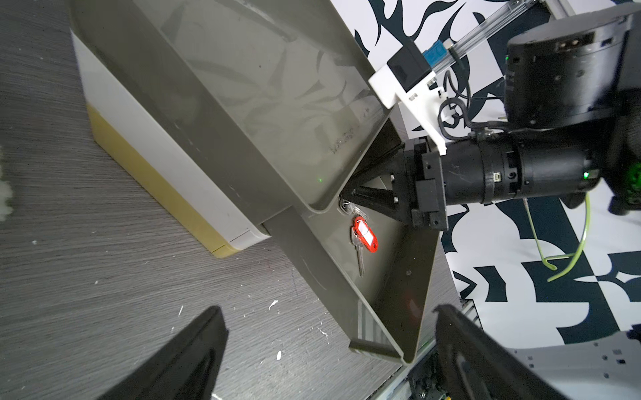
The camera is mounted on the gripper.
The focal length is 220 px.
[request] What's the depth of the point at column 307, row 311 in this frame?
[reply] 347 mm.
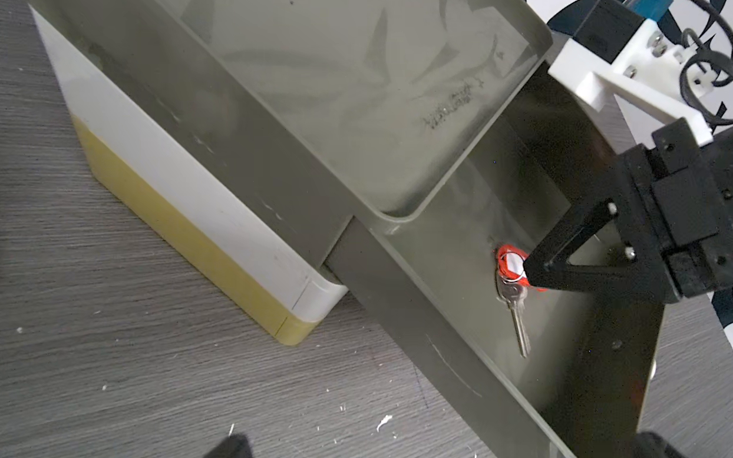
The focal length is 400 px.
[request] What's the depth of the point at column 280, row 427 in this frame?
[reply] 300 mm.
